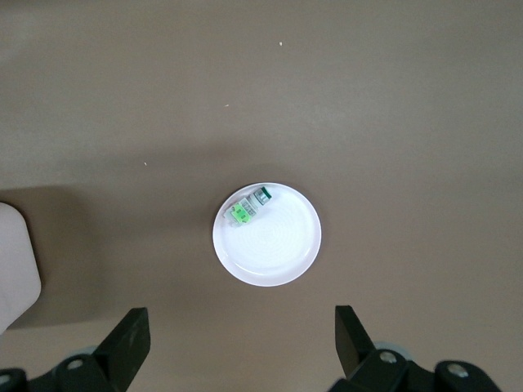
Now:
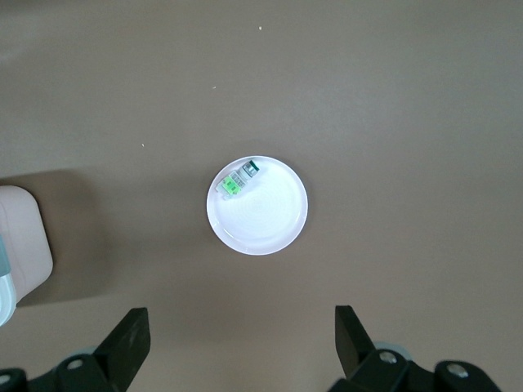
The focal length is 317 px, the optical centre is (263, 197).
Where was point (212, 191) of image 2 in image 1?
[220, 217]
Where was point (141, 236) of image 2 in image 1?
[140, 260]
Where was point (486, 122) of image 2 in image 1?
[513, 157]
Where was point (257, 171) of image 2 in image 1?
[269, 198]
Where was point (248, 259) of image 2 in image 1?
[258, 290]
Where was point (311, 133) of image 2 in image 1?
[329, 160]
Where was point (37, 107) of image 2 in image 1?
[28, 116]
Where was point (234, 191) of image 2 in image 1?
[243, 219]
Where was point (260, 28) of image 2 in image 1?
[280, 43]
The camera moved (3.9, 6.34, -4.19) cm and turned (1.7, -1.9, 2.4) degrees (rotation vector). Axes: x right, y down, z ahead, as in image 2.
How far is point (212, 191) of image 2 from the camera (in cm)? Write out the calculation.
Match in image 1: (220, 217)
Lens distortion: small
Corrected for the turn = (220, 217) rotated by (-1.7, 1.9, -2.4) degrees = (232, 228)
Disparity in y = 228 - 191 = 37 px
Pixels from centre = 228 - 197 = 31 px
Depth = (focal length * move down - pixels from centre * move ahead) / disparity = (317 * 6.34 - 31 * (-4.19)) / 37 = (2009.78 - (-129.89)) / 37 = 2139.67 / 37 = 57.8 cm
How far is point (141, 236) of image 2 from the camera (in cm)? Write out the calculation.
Match in image 1: (140, 260)
Lens distortion: small
Corrected for the turn = (140, 260) rotated by (-1.7, 1.9, -2.4) degrees = (154, 274)
Disparity in y = 274 - 236 = 38 px
Pixels from centre = 274 - 197 = 77 px
Depth = (focal length * move down - pixels from centre * move ahead) / disparity = (317 * 6.34 - 77 * (-4.19)) / 38 = (2009.78 - (-322.63)) / 38 = 2332.41 / 38 = 61.4 cm
